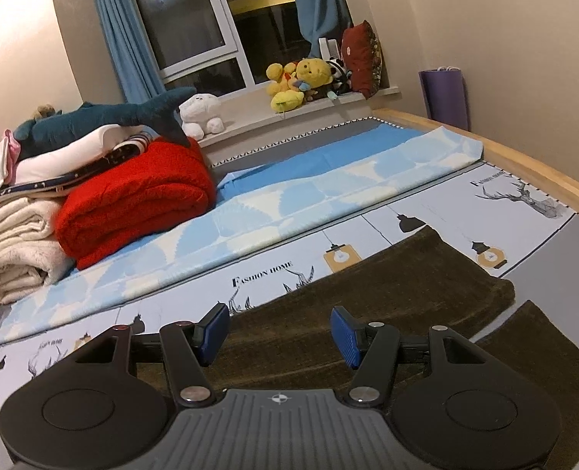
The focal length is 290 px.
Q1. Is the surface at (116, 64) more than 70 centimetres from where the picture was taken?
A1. Yes.

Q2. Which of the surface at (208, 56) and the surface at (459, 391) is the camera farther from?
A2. The surface at (208, 56).

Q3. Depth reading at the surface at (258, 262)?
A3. 59.9 centimetres.

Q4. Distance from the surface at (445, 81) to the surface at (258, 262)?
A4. 113.0 centimetres.

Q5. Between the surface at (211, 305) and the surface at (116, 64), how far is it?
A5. 183.7 centimetres.

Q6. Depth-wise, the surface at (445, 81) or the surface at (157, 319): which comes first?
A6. The surface at (157, 319).

